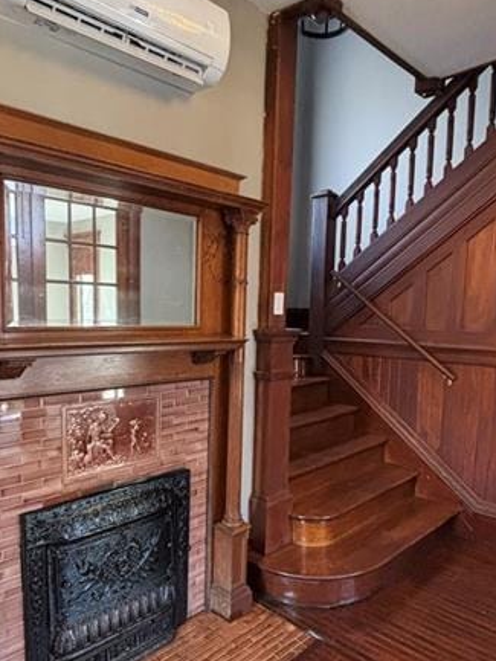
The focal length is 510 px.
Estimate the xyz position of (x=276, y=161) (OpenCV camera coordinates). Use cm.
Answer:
(13, -77, 246)

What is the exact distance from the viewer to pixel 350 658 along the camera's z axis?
2020 mm

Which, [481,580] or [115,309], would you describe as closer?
[115,309]

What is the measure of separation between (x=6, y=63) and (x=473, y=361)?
2.84 metres

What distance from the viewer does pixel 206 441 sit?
2.27 meters

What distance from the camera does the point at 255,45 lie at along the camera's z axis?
2402mm

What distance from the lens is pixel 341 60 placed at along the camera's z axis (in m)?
4.73

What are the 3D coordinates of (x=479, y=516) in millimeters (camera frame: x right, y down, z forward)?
(1422, 1160, 3135)

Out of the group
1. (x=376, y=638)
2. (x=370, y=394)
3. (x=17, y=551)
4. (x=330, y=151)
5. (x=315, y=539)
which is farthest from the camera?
(x=330, y=151)

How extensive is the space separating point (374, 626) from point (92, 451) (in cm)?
151

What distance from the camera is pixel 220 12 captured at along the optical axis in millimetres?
1953

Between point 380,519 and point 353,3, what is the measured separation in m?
2.61

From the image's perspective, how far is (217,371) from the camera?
2287 millimetres

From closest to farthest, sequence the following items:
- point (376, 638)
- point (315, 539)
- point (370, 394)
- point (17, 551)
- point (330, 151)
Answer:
point (17, 551)
point (376, 638)
point (315, 539)
point (370, 394)
point (330, 151)

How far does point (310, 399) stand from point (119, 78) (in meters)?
2.42

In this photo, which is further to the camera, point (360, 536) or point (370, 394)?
point (370, 394)

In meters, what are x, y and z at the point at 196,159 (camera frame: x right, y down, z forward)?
(-0.22, -0.69, 2.17)

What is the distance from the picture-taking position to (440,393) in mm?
3366

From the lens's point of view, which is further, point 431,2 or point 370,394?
point 370,394

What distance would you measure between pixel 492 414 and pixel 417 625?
4.60 ft

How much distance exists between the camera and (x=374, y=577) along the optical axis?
8.22ft

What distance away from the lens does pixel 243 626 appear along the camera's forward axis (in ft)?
7.20

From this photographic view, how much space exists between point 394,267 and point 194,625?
2.53 meters
